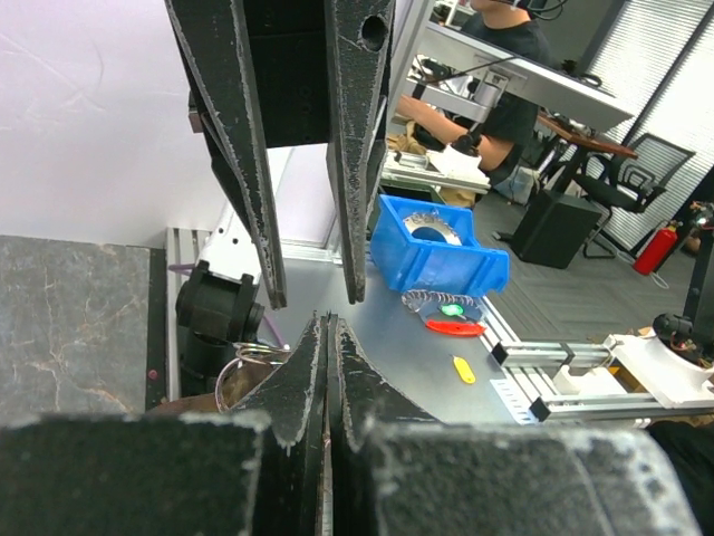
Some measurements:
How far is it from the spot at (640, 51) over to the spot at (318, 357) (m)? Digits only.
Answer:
4.88
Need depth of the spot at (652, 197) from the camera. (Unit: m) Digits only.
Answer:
3.64
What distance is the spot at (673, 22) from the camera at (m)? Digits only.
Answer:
3.84
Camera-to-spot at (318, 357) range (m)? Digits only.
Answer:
0.11
